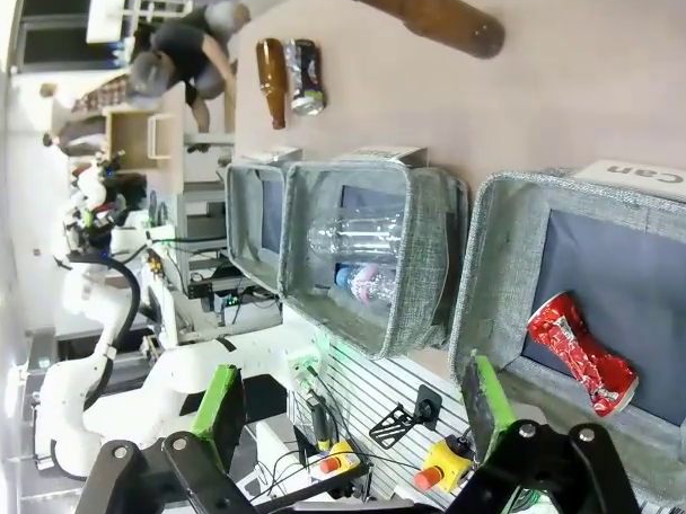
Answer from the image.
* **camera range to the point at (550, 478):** 88 millimeters
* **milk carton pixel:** not visible
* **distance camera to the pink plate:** not found
